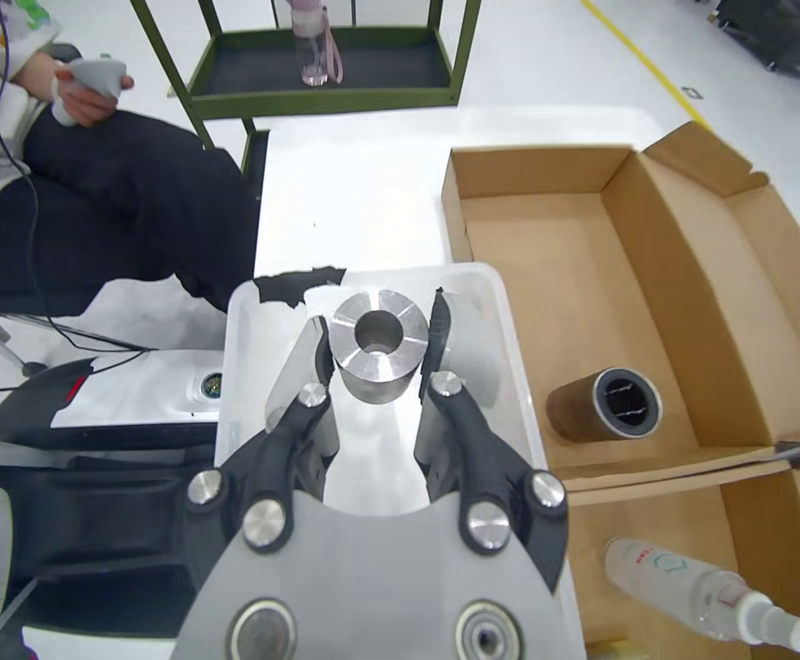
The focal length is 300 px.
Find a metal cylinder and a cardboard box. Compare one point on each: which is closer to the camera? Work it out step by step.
Metal cylinder: at (378, 364), depth ≈ 11.0 cm
Cardboard box: at (563, 262), depth ≈ 32.6 cm
Comparison: 11.0 < 32.6
Closer to the camera: metal cylinder
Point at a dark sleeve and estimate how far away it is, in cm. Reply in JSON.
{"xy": [603, 407], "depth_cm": 20.1}
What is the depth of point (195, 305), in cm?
94.1
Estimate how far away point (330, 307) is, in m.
0.249
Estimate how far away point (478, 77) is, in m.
1.502
